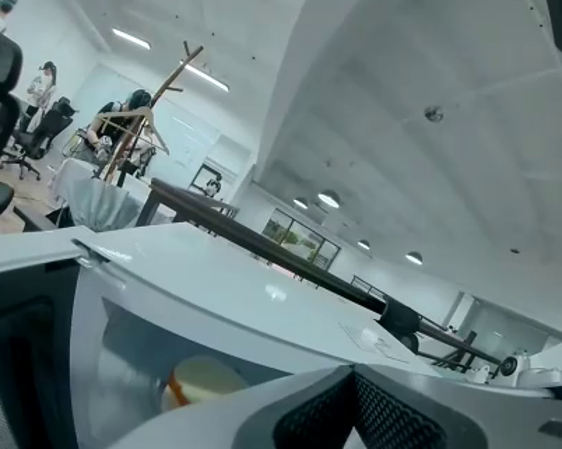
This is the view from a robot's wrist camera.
From the lens, the point at (517,176) is about 1.73m away.
Checking the point at (431,155) against the point at (453,90), the one with less depth is the point at (453,90).
Between the point at (400,151) and the point at (175,115), the object deeper in the scene is the point at (175,115).
The point at (394,98) lies at a distance from the point at (431,155) of about 1.03m.
Comparing how far the point at (394,98) and the point at (385,421) are from the camera, the nearer is the point at (385,421).
The 3D distance between the point at (385,421) and the point at (400,151) comes to 3.72m.
